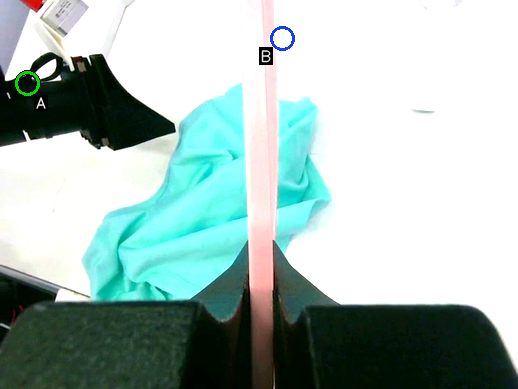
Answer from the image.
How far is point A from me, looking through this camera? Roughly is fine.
0.31 metres
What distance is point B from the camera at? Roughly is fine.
0.49 metres
